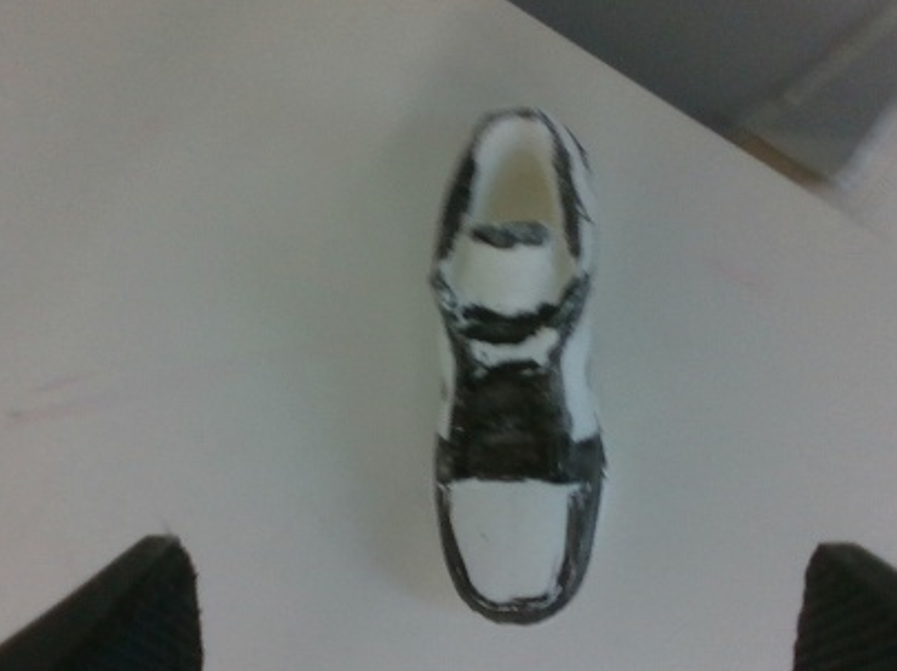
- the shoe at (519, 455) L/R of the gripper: Right.
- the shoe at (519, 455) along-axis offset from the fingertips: 175 millimetres.
